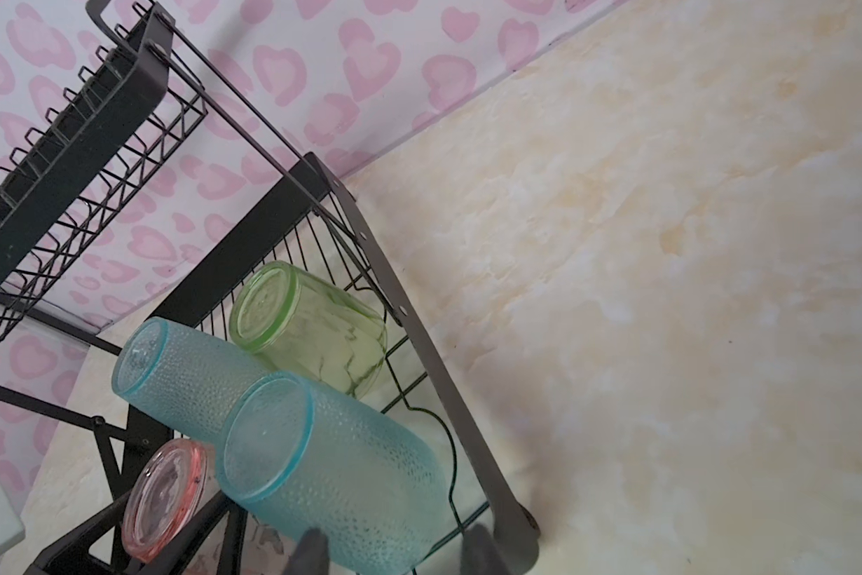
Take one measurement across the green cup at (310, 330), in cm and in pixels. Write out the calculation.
Physical span ≈ 11.2 cm
Endpoints: (240, 293), (381, 367)
Apparent span = √((381 - 240)² + (367 - 293)²) = 159 px
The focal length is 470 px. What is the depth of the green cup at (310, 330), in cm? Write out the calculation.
Distance from the camera = focal length × physical span / apparent span = 470 × 11.2 / 159 = 33.1 cm
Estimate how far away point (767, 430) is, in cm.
22.0
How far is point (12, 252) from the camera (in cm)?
25.6
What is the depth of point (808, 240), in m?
0.247
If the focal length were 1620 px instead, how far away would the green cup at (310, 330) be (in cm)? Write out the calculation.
Distance from the camera = focal length × physical span / apparent span = 1620 × 11.2 / 159 = 114.1 cm
